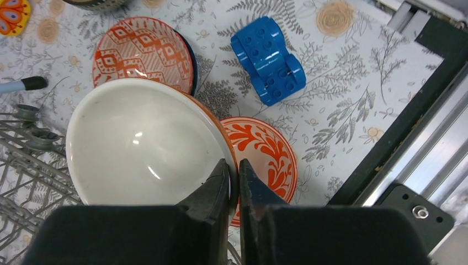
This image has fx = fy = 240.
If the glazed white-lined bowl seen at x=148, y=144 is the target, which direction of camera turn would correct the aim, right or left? left
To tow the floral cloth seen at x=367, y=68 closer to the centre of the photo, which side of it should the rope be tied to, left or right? left
